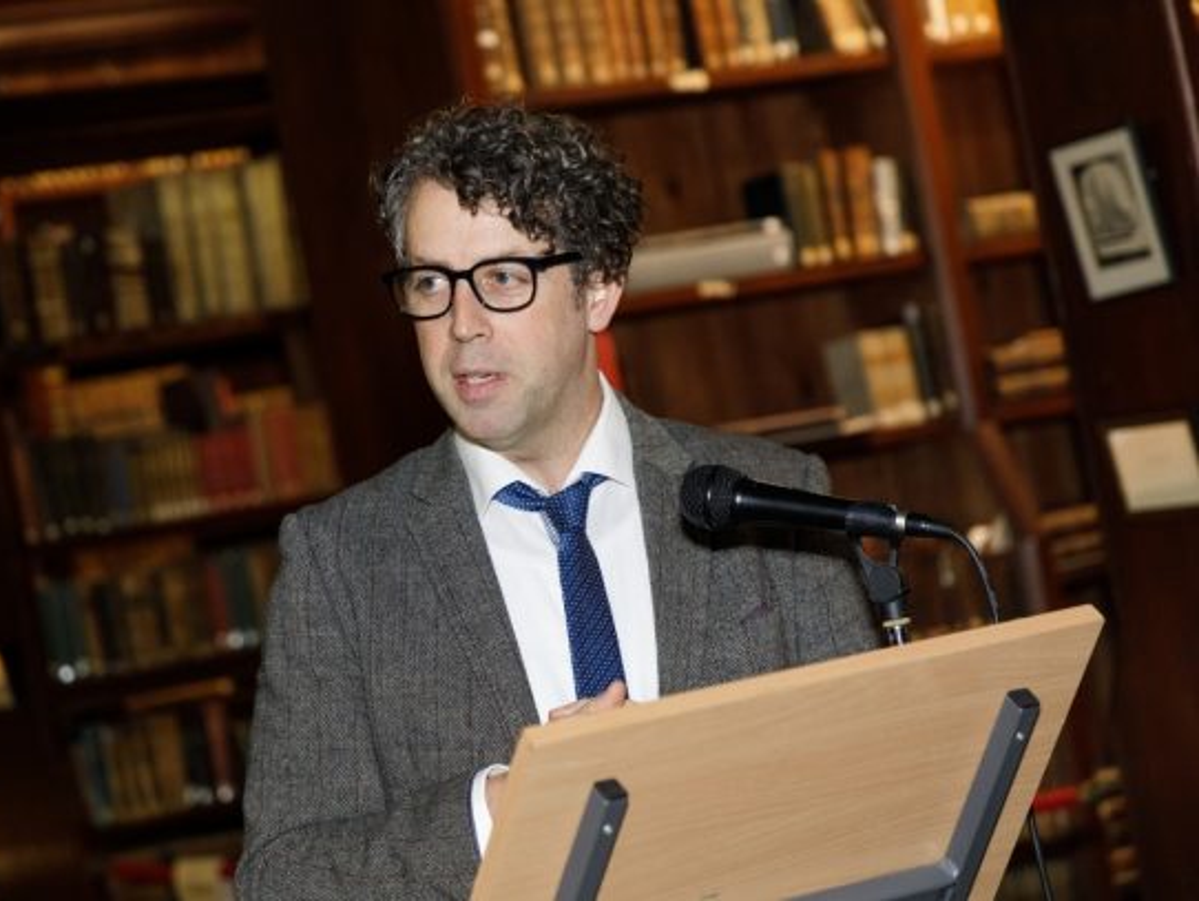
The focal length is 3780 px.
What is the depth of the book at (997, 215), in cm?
894.8
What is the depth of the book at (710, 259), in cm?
837.0
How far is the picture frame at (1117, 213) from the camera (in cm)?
692.5
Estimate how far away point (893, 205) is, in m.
8.806
